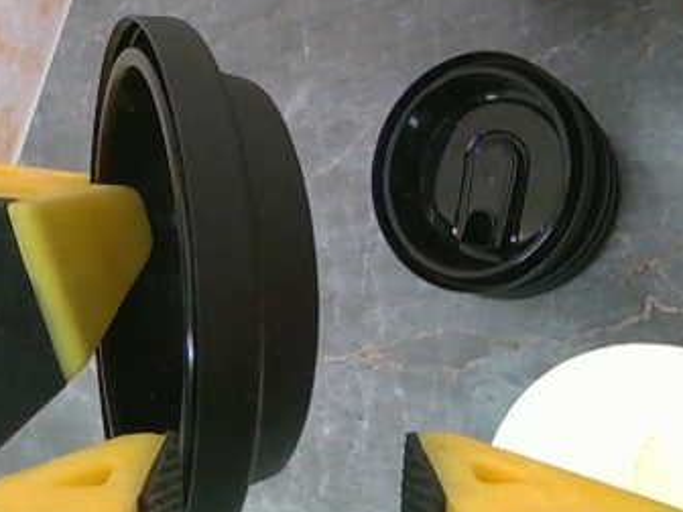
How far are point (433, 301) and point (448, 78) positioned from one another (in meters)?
0.11

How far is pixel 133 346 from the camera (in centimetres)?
17.7

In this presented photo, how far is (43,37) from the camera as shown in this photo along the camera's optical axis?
0.64 meters

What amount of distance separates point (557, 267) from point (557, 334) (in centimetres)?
5.1

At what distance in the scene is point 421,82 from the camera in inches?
12.27

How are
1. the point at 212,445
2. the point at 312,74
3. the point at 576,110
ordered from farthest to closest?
the point at 312,74 → the point at 576,110 → the point at 212,445

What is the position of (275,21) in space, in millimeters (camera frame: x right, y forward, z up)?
(-38, 448, 136)

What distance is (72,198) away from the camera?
0.469ft

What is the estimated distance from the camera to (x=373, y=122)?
399mm

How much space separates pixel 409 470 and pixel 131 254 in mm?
86

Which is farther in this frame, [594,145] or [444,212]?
[444,212]

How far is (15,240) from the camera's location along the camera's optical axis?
5.20 inches

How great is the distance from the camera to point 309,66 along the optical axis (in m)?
0.43

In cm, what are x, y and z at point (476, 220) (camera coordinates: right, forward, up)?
(5.1, 30.9, 1.4)

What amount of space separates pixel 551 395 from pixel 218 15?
0.34m

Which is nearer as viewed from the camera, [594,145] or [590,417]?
[590,417]

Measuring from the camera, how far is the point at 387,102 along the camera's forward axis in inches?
15.61

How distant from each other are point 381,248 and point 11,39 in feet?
1.35

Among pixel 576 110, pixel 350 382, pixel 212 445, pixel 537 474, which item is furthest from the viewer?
pixel 350 382

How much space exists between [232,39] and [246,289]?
375 millimetres

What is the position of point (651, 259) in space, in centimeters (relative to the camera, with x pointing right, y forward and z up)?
(12.0, 31.8, -0.1)

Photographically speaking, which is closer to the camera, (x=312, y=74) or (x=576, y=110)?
(x=576, y=110)

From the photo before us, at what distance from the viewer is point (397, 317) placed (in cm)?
37.4
